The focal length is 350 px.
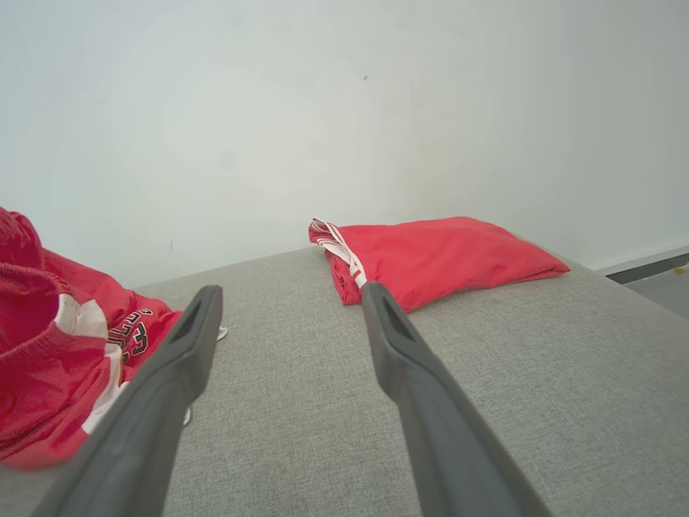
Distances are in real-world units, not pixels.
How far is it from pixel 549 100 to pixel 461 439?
74.9 cm

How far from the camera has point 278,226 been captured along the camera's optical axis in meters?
0.625

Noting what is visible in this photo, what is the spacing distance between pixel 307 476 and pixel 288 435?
0.097 ft

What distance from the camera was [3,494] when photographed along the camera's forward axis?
0.179 m

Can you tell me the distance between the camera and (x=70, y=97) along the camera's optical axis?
484 mm

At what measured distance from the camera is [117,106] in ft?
1.654

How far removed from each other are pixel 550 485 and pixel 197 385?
193 mm

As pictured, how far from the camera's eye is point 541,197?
2.381 ft

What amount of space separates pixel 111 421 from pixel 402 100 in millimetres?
632

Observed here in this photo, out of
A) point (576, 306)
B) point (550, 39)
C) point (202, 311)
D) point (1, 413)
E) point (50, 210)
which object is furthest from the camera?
point (550, 39)

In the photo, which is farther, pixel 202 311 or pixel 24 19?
pixel 24 19

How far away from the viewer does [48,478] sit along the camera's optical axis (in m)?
0.188

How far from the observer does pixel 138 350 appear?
0.270 m

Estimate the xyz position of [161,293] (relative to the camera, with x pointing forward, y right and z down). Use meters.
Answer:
(0.405, -0.223, 0.041)

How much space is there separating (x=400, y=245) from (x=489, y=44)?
439mm

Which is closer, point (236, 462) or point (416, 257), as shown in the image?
point (236, 462)

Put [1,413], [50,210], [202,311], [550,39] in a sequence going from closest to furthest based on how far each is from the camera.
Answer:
1. [202,311]
2. [1,413]
3. [50,210]
4. [550,39]

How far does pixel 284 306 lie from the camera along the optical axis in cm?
33.7

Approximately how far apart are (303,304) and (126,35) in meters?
0.473

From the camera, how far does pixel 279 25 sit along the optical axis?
52.7 centimetres

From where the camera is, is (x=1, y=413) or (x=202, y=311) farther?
(x=1, y=413)

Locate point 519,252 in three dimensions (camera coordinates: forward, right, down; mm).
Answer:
(355, 166, -5)

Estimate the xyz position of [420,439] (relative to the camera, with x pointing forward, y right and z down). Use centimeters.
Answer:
(7.1, 1.5, 3.7)
